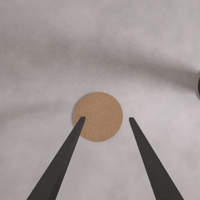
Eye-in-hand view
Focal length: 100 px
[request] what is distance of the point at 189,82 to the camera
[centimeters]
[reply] 22.0 cm
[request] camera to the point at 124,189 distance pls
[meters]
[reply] 0.192 m
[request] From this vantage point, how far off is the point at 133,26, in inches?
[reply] 8.0 in
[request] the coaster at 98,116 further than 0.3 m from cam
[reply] no
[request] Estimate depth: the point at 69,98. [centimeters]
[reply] 18.4 cm
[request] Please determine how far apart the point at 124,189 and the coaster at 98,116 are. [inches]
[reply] 6.2 in
